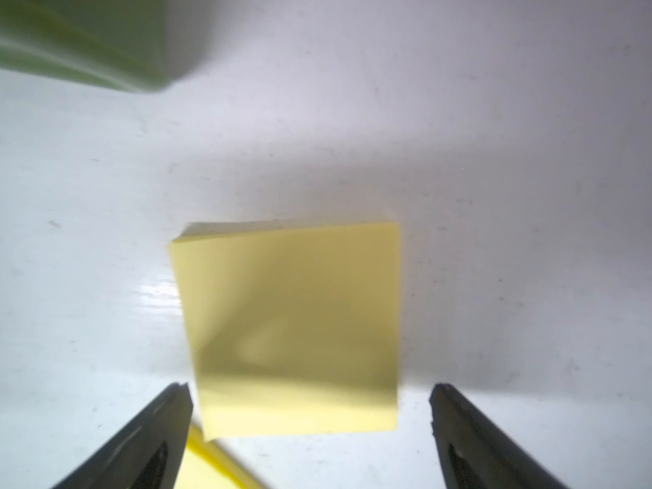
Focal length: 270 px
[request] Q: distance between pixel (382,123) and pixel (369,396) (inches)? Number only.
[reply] 3.6
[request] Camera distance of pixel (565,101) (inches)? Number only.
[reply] 3.5
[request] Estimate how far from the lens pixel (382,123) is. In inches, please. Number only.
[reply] 3.4
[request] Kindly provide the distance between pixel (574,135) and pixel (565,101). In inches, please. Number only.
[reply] 0.4
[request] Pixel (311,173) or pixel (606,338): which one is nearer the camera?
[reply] pixel (311,173)
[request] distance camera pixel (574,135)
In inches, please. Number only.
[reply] 3.6
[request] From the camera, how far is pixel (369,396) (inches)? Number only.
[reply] 4.2
